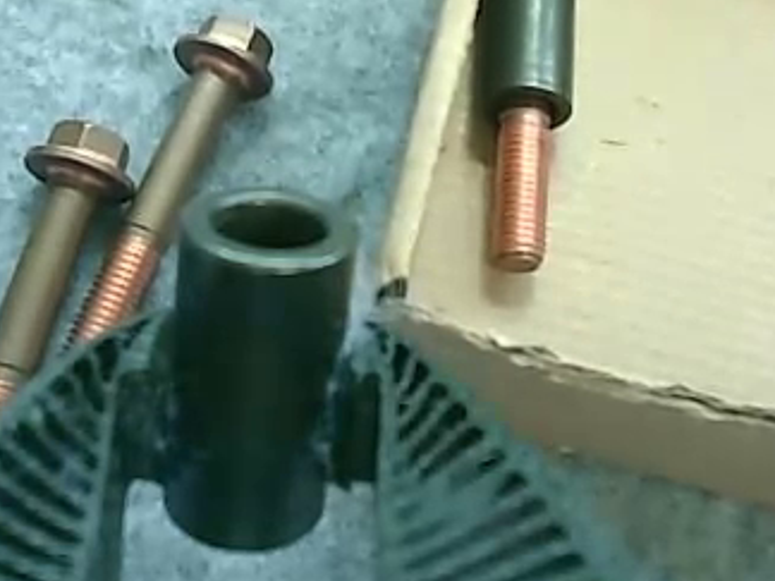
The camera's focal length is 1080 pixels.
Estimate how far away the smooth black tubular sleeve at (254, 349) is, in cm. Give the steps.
Physical size ~ 3.6 cm
Edge pixels: (229, 546), (274, 192)
Apparent size = sqrt((274 - 229)**2 + (546 - 192)**2) = 357 px
Distance from the camera = focal length * physical size / apparent size = 1080 * 3.6 / 357 = 10.9 cm
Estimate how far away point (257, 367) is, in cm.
10.4
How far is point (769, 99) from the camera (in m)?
0.225
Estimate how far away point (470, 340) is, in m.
0.146
